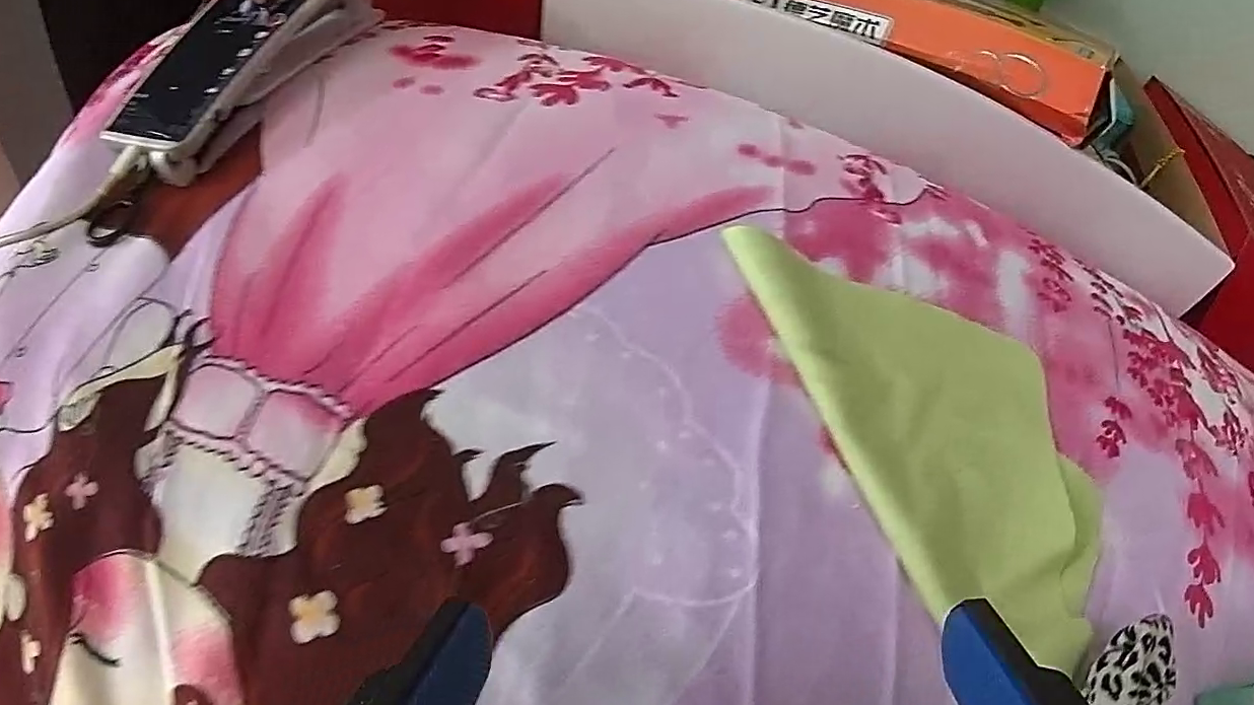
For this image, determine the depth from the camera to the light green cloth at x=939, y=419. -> The z-distance from the camera to the light green cloth at x=939, y=419 is 0.191 m.
